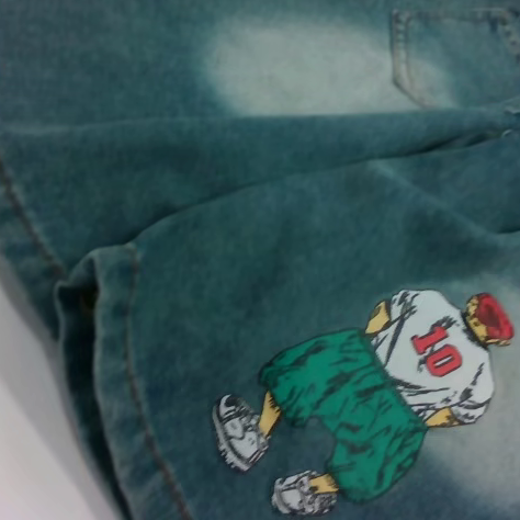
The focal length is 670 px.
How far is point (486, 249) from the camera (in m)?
0.288
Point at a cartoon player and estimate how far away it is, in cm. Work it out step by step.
Position in the image: (382, 400)
Edge pixels: (325, 335), (417, 452)
Size in pixels = √((417 − 325)² + (452 − 335)²) = 149 px
True size ≈ 5.5 cm
Distance from the camera = focal length × true size ÷ size in pixels = 670 × 5.5 ÷ 149 = 24.7 cm
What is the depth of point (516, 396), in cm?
28.8
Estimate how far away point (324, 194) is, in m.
0.274
